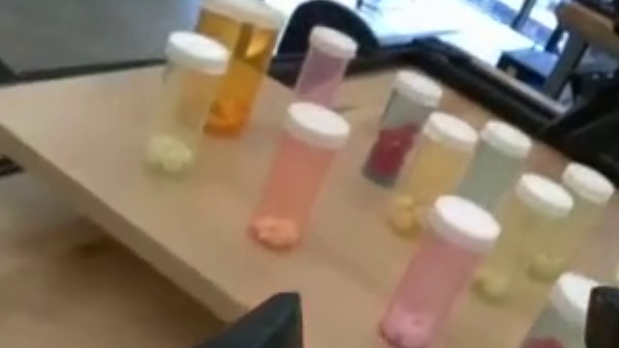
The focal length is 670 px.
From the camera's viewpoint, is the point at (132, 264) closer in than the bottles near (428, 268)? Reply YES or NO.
NO
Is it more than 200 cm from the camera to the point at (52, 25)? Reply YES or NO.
YES
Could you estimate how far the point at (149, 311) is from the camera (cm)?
around 30.1 cm
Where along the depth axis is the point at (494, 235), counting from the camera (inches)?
around 9.4 in
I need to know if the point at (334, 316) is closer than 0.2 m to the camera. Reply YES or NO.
NO
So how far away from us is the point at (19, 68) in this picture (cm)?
around 218.2 cm
